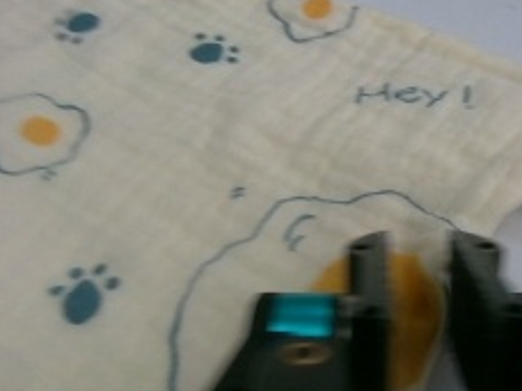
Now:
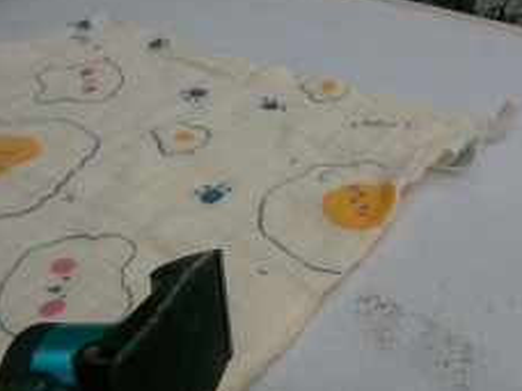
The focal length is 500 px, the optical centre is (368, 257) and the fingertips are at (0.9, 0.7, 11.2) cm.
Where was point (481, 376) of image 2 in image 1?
out of view
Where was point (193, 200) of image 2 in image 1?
[49, 315]
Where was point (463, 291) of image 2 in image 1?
out of view
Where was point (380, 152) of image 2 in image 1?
[410, 170]
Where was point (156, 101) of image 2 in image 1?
[8, 42]
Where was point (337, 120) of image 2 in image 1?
[330, 84]
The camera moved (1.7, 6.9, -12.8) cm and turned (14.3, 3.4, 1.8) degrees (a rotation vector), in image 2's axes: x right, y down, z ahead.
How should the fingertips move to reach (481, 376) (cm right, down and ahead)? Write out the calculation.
Match in image 1: out of view, so can't triangulate
Estimated depth: about 16.8 cm
Right of the camera = (x - centre x) * depth / focal length = (481 - 368) * 16.8 / 500 = 3.8 cm
Down from the camera = (y - centre y) * depth / focal length = (376 - 257) * 16.8 / 500 = 4.0 cm
From the fingertips = (right, down, depth) - fingertips = (3.8, 4.0, 16.8) - (0.9, 0.7, 11.2) = (2.9, 3.3, 5.6) cm
Between the fingers? no
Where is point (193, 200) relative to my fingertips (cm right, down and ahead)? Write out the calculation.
Match in image 1: (49, 315)
Lens distortion: small
With the camera's turn undone = (49, 315) rotated by (-14.3, -3.4, -1.8) degrees = (-14, 466)
Shift in y = 466 - 200 = 266 px
Pixels from centre = 466 - 257 = 209 px
Depth = (focal length * move down - pixels from centre * move ahead) / shift = (500 * 6.9 - 209 * (-12.8)) / 266 = (3450 - (-2675.2)) / 266 = 6125.2 / 266 = 23.0 cm
Right of the camera = (x - centre x) * depth / focal length = (193 - 368) * 23.0 / 500 = -8.1 cm
Down from the camera = (y - centre y) * depth / focal length = (200 - 257) * 23.0 / 500 = -2.6 cm
From the fingertips = (right, down, depth) - fingertips = (-8.1, -2.6, 23.0) - (0.9, 0.7, 11.2) = (-9.0, -3.3, 11.8) cm
Between the fingers? no
